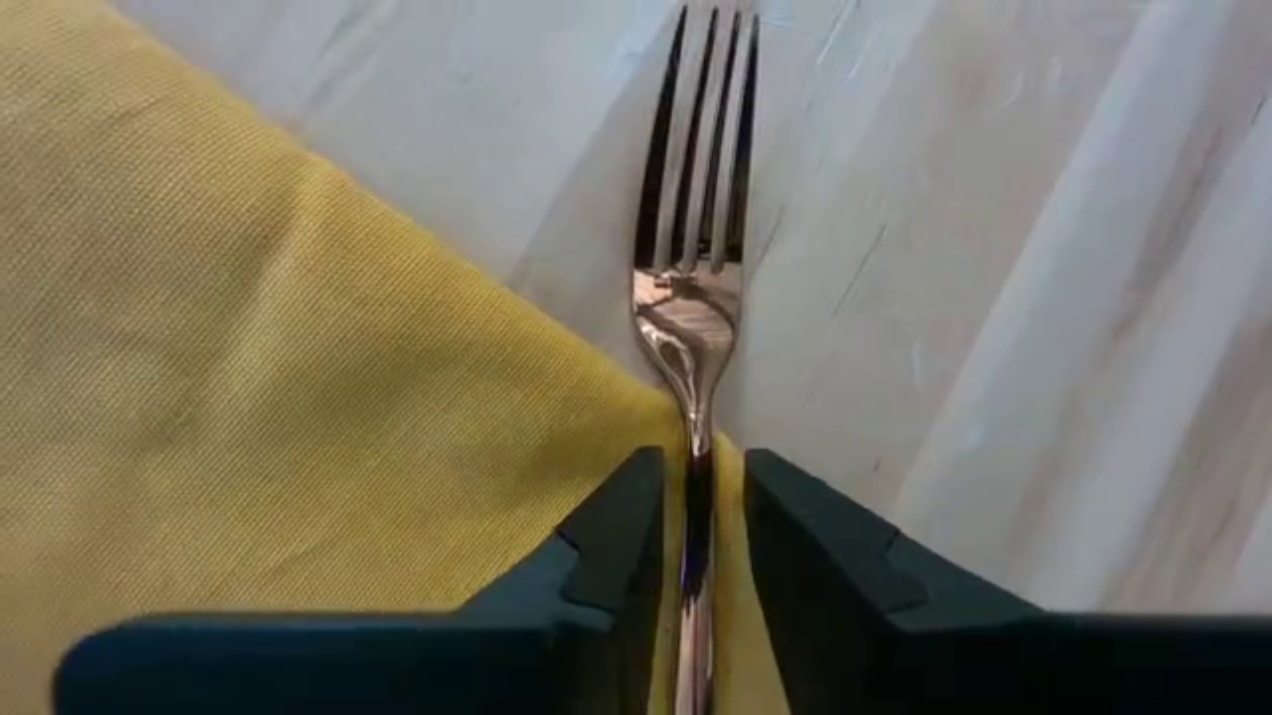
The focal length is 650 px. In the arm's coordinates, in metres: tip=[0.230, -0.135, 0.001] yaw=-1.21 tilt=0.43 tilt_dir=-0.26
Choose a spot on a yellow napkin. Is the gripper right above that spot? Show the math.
Yellow napkin: pixel (311, 428)
Where the gripper would land: (698, 475)
Error right in the picture ≈ -0.062 m
Error up in the picture ≈ 0.009 m
Picture right, in the arm's axes = (cos(yaw), sin(yaw)) = (cos(-1.21), sin(-1.21)) = (0.353, -0.936)
Picture up, in the arm's axes = (-sin(yaw), cos(yaw)) = (0.936, 0.353)
Move = error right * picture right + error up * picture up = -0.062 * (0.353, -0.936) + 0.009 * (0.936, 0.353) = (-0.013, 0.061) m
Target = tip + move = (0.230, -0.135) + (-0.013, 0.061) = (0.217, -0.074) m
Distance to move = sqrt((-0.013)^2 + 0.061^2) = 0.062 m
Lined up (within 0.02 m)? 0.062 >= 0.02, so no
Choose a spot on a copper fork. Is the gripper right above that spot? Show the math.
Copper fork: pixel (690, 225)
Where the gripper would land: (698, 475)
Error right in the picture ≈ -0.001 m
Error up in the picture ≈ 0.043 m
Picture right, in the arm's axes = (cos(yaw), sin(yaw)) = (cos(-1.21), sin(-1.21)) = (0.353, -0.936)
Picture up, in the arm's axes = (-sin(yaw), cos(yaw)) = (0.936, 0.353)
Move = error right * picture right + error up * picture up = -0.001 * (0.353, -0.936) + 0.043 * (0.936, 0.353) = (0.040, 0.016) m
Target = tip + move = (0.230, -0.135) + (0.040, 0.016) = (0.270, -0.119) m
Distance to move = sqrt(0.040^2 + 0.016^2) = 0.043 m
Lined up (within 0.02 m)? 0.043 >= 0.02, so no
